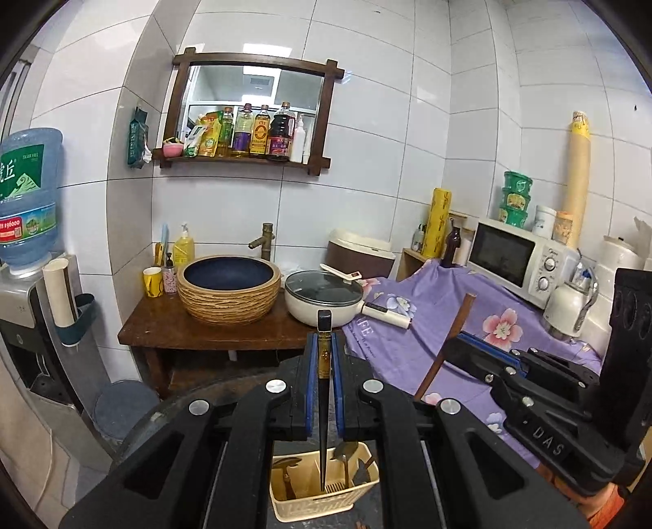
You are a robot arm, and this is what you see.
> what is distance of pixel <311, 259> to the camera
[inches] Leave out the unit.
47.9
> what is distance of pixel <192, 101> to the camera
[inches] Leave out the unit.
30.9
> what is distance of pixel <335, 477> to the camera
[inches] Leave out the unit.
12.3
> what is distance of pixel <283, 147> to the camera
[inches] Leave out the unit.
34.4
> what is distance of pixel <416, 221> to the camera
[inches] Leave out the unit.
52.0
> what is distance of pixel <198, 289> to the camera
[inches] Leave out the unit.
27.4
